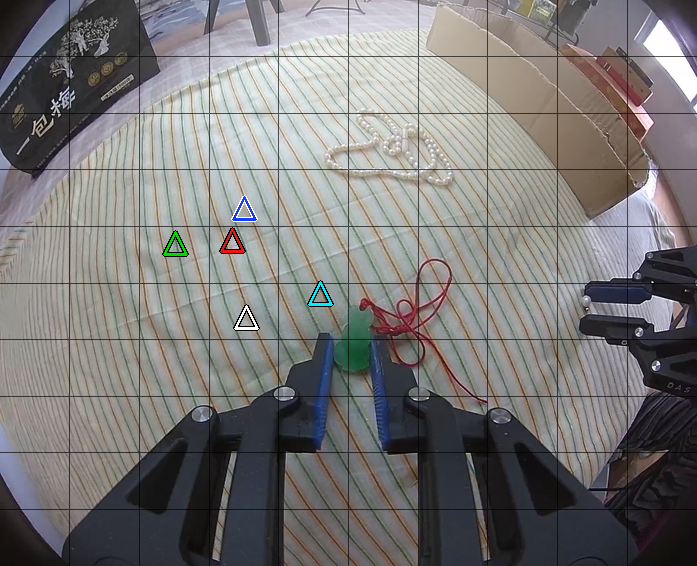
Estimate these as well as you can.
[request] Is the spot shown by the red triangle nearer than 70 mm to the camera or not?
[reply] No
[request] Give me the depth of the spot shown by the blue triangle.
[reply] It's 134 mm away.
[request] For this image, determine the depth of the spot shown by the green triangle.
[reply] 124 mm.
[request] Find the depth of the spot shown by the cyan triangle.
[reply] I'd say 124 mm.
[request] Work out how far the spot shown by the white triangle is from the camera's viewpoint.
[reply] 118 mm from the camera.
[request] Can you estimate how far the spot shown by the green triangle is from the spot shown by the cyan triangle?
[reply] I'd say 86 mm.
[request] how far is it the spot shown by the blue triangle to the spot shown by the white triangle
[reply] About 58 mm apart.
